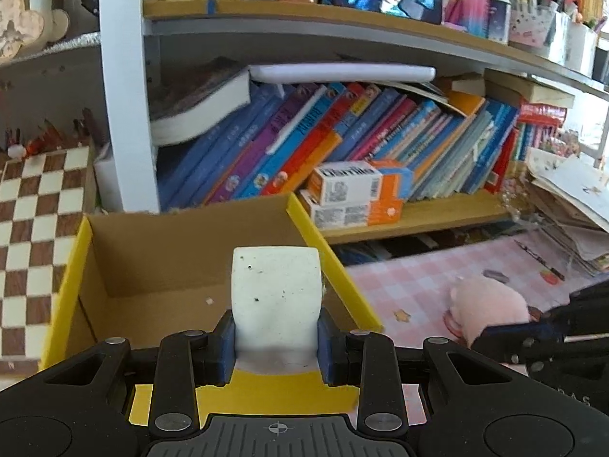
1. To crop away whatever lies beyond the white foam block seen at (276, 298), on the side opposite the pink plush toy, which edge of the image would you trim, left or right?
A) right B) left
B
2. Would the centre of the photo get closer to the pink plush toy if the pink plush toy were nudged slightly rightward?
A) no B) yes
A
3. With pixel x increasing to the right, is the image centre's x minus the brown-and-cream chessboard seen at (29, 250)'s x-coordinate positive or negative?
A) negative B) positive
B
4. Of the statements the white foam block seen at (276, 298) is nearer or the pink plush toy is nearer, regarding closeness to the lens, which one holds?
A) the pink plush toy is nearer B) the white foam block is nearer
B
